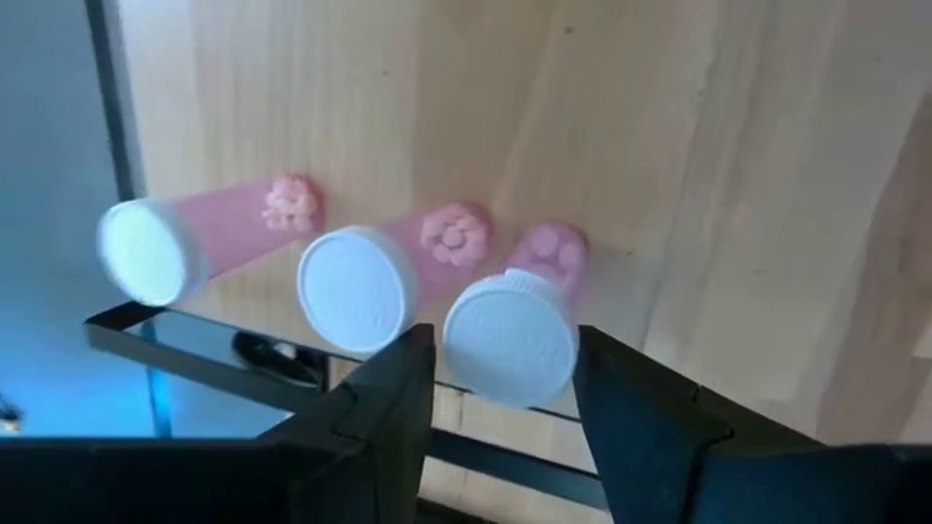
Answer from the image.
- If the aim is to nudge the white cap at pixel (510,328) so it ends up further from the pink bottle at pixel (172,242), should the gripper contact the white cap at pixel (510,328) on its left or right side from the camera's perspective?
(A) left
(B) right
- (A) left
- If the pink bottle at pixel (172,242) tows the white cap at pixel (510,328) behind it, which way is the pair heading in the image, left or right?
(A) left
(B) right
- (A) left
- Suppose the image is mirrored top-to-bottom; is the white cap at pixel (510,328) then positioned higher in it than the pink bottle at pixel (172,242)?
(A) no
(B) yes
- (B) yes
